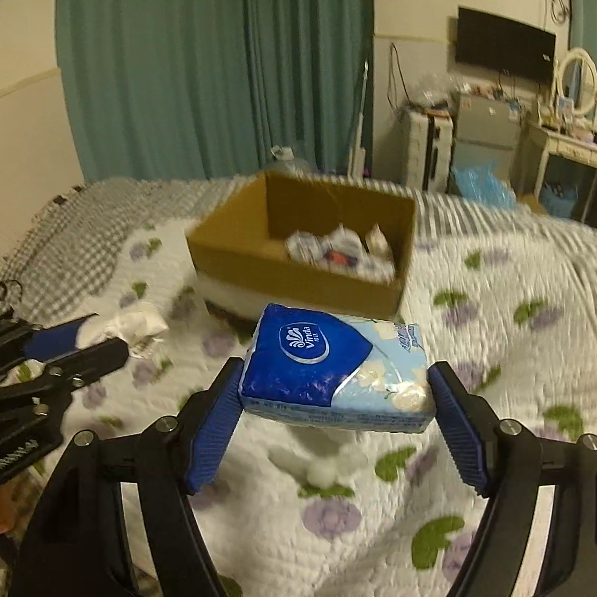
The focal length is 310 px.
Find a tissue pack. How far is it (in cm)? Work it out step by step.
Position in the image: (315, 367)
Endpoints: (245, 357), (428, 385)
Apparent span = sqrt((428 - 245)^2 + (385 - 357)^2) = 185 px
True span ≈ 6.9 cm
Depth = focal length * true span / apparent span = 310 * 6.9 / 185 = 11.6 cm
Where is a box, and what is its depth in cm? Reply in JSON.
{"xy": [245, 270], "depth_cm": 28.1}
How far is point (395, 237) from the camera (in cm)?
42.0
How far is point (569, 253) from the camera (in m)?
0.384
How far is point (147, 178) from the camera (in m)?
1.199
